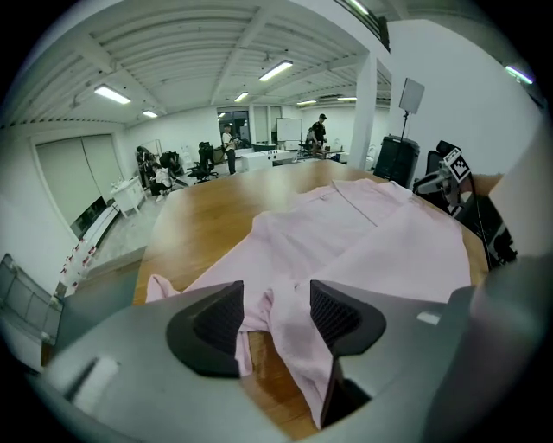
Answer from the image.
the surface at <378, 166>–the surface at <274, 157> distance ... 296.1 centimeters.
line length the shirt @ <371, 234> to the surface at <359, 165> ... 222.0 centimeters.
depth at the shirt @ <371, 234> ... 25.5 centimeters.
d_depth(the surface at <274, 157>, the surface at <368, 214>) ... 356.4 centimeters.
